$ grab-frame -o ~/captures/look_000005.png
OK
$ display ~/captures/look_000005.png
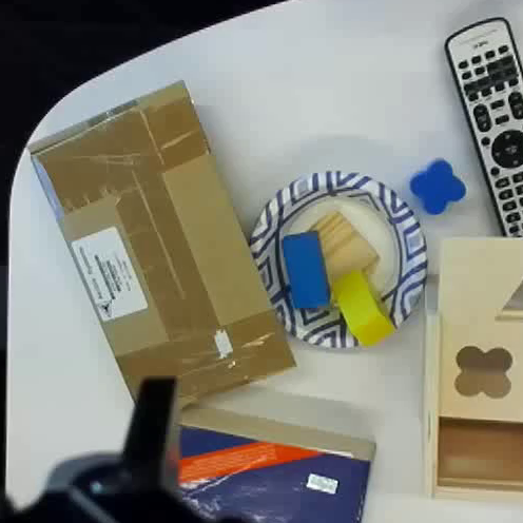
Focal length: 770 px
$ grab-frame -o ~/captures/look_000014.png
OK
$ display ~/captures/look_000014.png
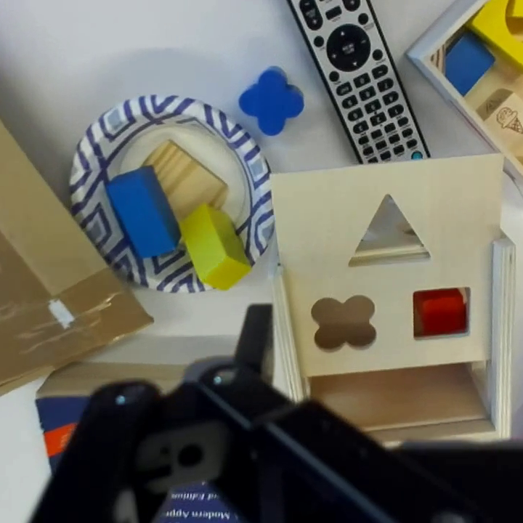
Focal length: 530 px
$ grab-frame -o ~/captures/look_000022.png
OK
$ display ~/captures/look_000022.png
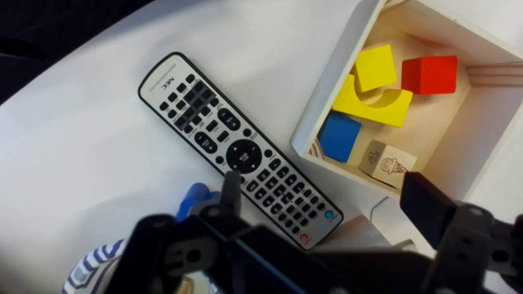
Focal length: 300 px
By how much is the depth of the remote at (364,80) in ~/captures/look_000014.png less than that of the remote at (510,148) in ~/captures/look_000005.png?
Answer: 23.4 cm
